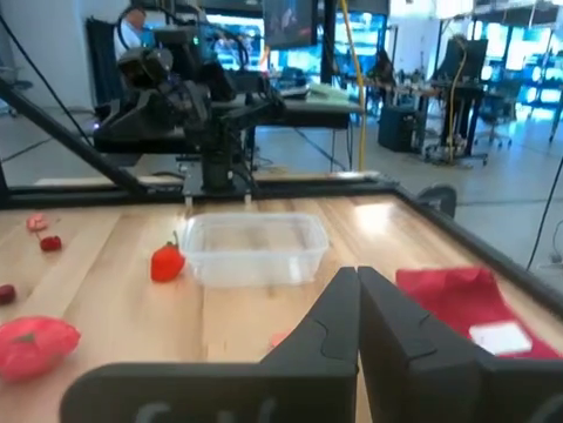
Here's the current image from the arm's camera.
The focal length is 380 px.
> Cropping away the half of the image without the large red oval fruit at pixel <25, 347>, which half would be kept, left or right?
left
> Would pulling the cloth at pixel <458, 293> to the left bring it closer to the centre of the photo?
yes
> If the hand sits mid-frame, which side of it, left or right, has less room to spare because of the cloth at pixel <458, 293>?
right
